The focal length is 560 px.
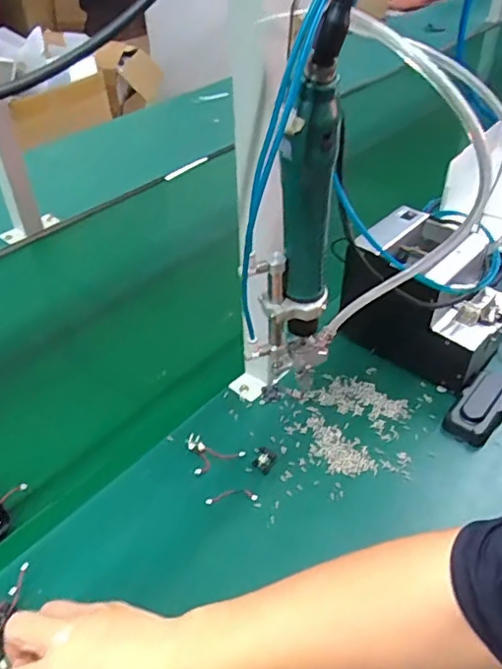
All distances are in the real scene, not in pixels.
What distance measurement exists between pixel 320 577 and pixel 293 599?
0.082 ft

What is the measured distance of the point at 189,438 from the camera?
625 mm

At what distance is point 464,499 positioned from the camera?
1.896 feet

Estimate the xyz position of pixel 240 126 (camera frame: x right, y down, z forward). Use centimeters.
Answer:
(-0.9, -18.6, 49.5)

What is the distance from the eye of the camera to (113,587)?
51.6 cm

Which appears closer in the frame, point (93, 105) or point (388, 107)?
point (388, 107)

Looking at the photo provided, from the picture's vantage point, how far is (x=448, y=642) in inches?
15.14

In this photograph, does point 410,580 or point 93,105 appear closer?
point 410,580

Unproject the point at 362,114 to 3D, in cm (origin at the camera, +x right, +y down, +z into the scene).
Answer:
(22.4, -44.0, 110.7)

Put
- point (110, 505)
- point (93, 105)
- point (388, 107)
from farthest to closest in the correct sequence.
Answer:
point (93, 105)
point (388, 107)
point (110, 505)

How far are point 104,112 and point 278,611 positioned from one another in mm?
1724

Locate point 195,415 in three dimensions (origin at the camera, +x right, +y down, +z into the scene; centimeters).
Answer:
(-6.5, 9.5, 65.7)

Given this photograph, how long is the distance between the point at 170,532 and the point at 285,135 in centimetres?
38.8

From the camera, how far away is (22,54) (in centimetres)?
173.0

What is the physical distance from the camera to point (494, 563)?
364 mm

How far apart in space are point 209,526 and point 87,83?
1.560 metres

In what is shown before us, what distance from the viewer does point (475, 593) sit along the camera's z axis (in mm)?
365

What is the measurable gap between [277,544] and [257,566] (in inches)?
1.07

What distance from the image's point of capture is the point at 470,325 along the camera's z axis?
65.0cm

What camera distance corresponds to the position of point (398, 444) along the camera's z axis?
0.624 m

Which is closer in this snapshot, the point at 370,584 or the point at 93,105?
the point at 370,584

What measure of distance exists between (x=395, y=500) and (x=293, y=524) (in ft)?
0.355

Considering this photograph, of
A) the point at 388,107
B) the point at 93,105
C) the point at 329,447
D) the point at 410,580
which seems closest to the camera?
the point at 410,580
